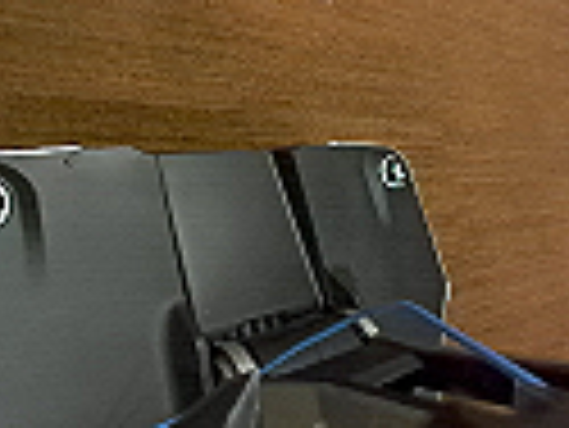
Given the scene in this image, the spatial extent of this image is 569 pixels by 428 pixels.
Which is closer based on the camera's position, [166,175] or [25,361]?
[25,361]

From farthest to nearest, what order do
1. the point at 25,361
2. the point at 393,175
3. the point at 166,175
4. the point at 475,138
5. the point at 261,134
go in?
1. the point at 475,138
2. the point at 261,134
3. the point at 393,175
4. the point at 166,175
5. the point at 25,361

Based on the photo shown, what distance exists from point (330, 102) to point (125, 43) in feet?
1.420

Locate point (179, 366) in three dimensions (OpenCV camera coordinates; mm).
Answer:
(-109, 161, 446)

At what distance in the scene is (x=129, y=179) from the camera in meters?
0.491

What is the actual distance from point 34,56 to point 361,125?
0.652 meters

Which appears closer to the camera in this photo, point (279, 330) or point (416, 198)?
point (279, 330)

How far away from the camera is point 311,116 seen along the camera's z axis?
0.931 metres

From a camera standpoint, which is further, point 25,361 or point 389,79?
point 389,79

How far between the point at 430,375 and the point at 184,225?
1.111ft

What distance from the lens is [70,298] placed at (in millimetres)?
435

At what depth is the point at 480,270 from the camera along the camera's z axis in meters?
1.070

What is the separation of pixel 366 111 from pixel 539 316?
77.5 cm

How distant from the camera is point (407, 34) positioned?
1.059 m

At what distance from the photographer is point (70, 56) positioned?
29.49 inches

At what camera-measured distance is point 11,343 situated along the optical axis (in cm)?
41.1

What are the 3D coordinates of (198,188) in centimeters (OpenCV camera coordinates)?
(-11.5, -3.4, 56.6)

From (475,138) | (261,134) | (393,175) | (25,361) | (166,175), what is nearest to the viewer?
(25,361)

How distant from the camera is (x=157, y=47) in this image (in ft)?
2.677

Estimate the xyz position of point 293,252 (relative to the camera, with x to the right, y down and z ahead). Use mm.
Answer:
(14, 55, 583)

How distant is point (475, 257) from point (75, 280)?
0.959m

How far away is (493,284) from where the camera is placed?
108.6 centimetres

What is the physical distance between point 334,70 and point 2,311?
0.794m
